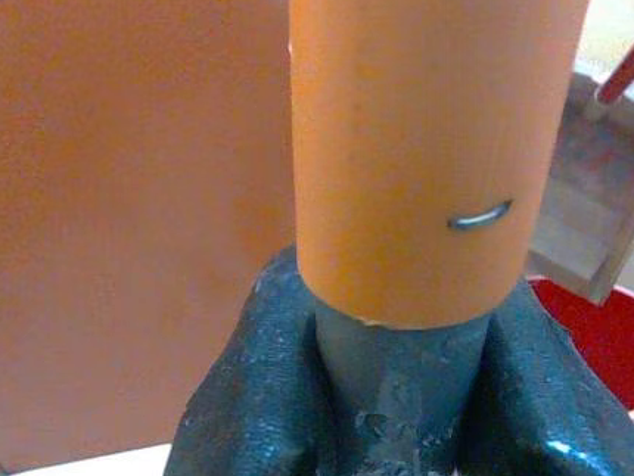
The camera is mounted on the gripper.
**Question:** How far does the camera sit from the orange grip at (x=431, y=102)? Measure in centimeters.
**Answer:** Roughly 5.4 cm.

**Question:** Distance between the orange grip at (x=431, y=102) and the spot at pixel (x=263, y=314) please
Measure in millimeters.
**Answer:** Roughly 32 mm.

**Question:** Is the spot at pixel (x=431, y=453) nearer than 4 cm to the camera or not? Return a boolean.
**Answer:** False

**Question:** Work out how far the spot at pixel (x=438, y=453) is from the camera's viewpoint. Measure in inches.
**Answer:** Roughly 2.9 in.

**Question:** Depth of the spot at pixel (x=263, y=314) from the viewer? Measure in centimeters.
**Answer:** Roughly 7.1 cm.

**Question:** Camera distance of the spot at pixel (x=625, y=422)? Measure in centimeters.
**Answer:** Roughly 6.0 cm.

